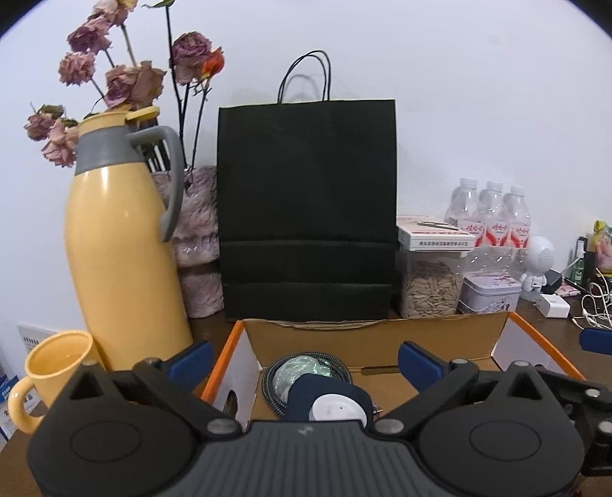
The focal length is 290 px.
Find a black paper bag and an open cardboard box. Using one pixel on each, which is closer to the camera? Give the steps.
Black paper bag: pixel (306, 207), depth ≈ 38.0 cm
Open cardboard box: pixel (367, 337), depth ≈ 29.7 cm
Compare the depths: 29.7 < 38.0
Answer: open cardboard box
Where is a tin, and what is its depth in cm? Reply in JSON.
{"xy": [492, 293], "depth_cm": 38.2}
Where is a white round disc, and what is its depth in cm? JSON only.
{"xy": [337, 411], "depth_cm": 18.1}
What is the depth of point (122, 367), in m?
0.269
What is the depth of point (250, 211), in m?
0.387
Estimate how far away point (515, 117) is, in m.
0.395
